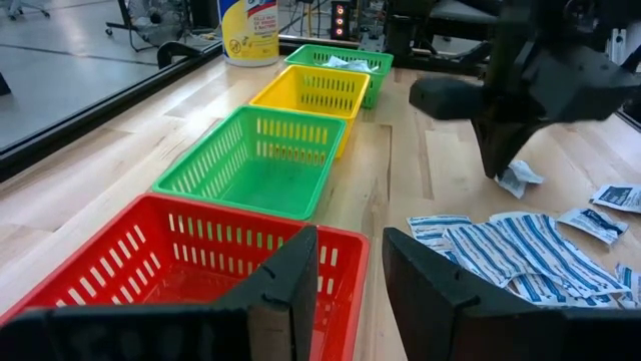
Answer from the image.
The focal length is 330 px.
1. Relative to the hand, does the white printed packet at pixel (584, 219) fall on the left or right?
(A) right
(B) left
(A) right
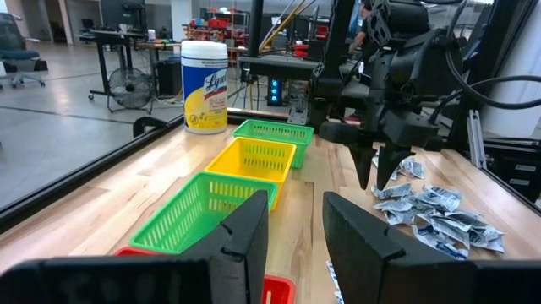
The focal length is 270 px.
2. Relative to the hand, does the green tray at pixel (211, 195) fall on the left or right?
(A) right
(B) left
(B) left
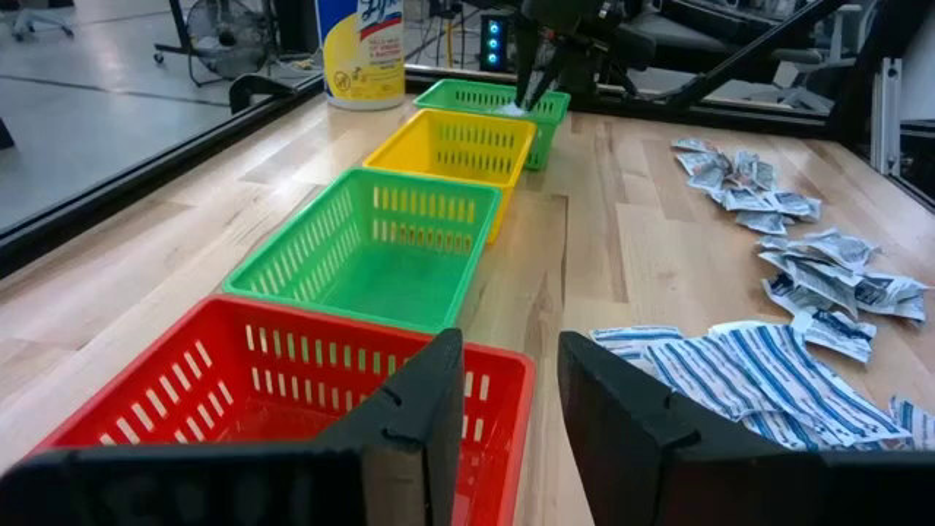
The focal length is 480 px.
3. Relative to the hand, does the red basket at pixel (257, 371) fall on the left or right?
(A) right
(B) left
(B) left
